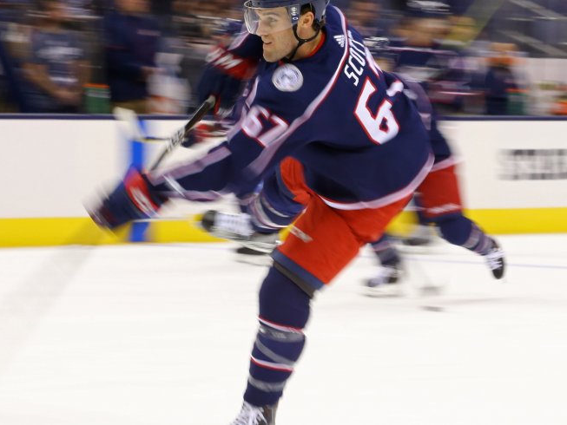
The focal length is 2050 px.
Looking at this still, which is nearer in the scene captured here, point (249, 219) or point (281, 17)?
point (281, 17)

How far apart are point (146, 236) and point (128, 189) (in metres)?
8.98

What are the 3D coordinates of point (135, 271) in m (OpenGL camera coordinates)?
(-0.81, -0.32, -11.17)

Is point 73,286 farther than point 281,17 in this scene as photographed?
Yes

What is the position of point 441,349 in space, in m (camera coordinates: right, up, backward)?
(0.58, -0.50, -7.49)

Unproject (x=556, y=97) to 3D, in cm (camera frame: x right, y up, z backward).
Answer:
(212, 90, -1589)

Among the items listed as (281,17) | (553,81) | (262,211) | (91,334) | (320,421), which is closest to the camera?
(281,17)

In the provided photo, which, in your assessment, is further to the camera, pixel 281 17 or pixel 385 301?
pixel 385 301

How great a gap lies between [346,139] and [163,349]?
2.71 meters

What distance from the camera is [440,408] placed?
589 cm

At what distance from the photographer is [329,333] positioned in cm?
807

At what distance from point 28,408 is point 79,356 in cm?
131

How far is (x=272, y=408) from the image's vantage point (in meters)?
5.16

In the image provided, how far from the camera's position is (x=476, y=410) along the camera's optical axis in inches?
230

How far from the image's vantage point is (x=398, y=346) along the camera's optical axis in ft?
24.9

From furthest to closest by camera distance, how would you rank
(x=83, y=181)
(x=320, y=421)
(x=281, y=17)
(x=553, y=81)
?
(x=553, y=81)
(x=83, y=181)
(x=320, y=421)
(x=281, y=17)

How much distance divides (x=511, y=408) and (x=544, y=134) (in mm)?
9238

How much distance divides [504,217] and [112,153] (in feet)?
10.6

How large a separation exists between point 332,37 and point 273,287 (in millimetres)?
639

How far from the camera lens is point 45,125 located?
13.0 meters

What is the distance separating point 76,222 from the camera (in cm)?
1308

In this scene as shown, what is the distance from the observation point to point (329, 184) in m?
5.19

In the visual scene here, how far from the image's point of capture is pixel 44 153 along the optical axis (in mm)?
12968
